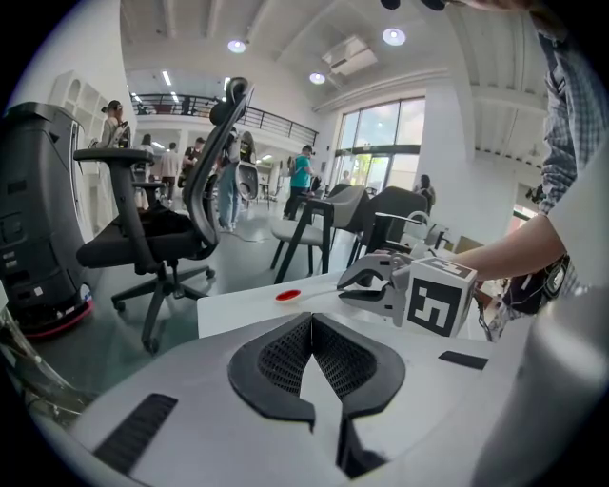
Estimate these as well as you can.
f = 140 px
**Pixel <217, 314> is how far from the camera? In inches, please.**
7.1

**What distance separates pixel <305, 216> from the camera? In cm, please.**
63.0

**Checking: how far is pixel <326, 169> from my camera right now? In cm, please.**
515.4

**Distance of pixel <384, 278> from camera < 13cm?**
no

